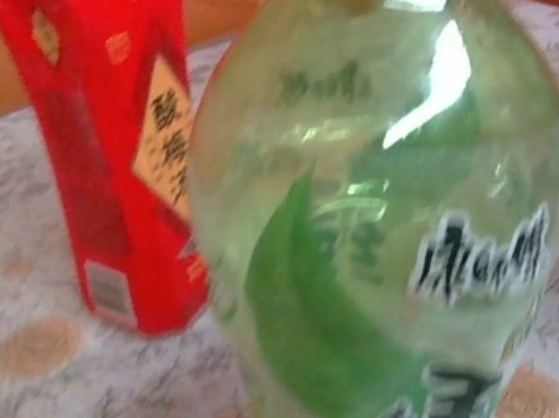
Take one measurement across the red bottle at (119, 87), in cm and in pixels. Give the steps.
Real size: about 6.1 cm
Edges: (36, 115), (184, 66)
Apparent size = sqrt((184 - 36)^2 + (115 - 66)^2) = 156 px
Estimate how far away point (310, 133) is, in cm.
8.9
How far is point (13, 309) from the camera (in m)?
0.32
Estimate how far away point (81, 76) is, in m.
0.21
